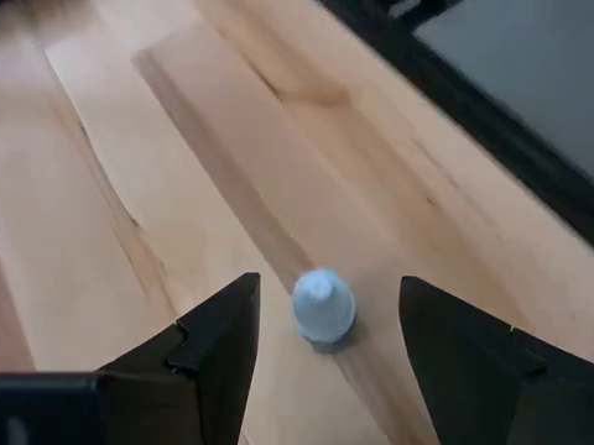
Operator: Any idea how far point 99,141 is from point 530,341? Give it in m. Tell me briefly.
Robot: It's about 0.180m.
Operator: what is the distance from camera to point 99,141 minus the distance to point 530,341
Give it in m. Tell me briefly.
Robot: About 0.111m further away.
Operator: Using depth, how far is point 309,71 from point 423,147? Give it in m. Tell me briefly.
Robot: ~0.064m
